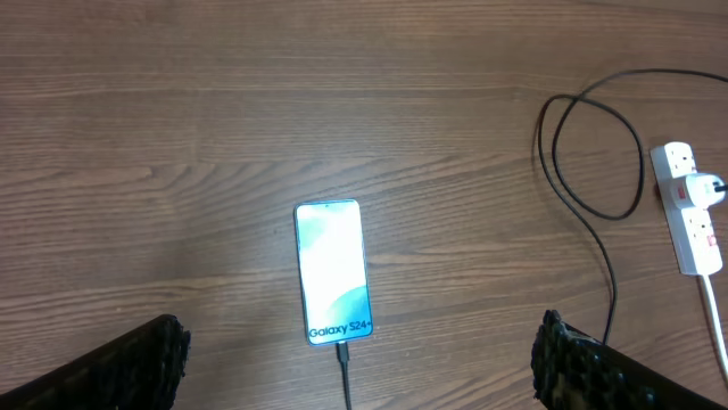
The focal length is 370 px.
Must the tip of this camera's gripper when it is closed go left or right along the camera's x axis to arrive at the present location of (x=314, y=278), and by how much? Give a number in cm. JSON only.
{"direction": "left", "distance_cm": 5.6}

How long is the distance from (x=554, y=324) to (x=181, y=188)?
40.1cm

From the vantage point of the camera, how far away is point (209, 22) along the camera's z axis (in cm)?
44.2

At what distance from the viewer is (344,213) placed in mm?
436

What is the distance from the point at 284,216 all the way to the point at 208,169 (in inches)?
3.93

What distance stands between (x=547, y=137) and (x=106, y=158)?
570 mm

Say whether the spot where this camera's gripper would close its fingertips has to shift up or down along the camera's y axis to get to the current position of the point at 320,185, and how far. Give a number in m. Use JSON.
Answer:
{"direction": "up", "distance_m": 0.058}

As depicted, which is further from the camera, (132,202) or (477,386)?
(477,386)

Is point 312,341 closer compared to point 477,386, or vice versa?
point 312,341

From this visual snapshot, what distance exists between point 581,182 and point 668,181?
147mm

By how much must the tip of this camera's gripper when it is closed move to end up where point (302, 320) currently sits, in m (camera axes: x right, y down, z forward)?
(-0.070, 0.095, 0.318)

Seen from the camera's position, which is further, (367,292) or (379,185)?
(379,185)

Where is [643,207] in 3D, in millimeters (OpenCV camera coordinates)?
(434, 3, 572)

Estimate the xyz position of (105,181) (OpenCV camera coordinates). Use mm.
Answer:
(-273, -25, 385)

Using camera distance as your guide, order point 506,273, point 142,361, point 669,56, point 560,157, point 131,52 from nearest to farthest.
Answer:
point 142,361 → point 131,52 → point 506,273 → point 560,157 → point 669,56

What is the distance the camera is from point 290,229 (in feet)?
1.40

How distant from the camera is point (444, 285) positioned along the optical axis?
46.4cm

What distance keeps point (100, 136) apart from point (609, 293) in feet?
2.23

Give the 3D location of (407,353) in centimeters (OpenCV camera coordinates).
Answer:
(5.1, 17.5, 43.8)

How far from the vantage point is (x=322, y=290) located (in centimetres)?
41.6

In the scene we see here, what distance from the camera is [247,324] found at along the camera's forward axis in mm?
398

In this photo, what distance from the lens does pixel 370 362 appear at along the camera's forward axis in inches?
16.72

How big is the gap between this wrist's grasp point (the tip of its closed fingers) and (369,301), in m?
0.34

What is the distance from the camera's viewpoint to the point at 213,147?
0.42 meters

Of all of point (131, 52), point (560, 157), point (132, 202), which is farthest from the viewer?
point (560, 157)

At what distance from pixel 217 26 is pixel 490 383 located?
21.69 inches

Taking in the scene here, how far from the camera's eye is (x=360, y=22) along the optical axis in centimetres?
49.6
